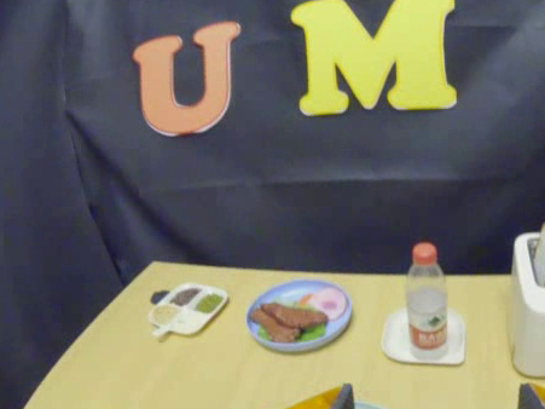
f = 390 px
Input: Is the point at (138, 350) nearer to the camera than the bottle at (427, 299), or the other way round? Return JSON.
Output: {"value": "bottle at (427, 299)"}
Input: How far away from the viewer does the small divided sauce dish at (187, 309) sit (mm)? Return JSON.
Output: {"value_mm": 810}
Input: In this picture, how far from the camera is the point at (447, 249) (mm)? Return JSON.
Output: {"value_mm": 843}
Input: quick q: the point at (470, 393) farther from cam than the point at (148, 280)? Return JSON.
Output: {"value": false}
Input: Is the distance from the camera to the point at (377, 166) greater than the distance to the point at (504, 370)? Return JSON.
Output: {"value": true}
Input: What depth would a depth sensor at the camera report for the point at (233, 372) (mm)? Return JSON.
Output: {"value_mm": 627}
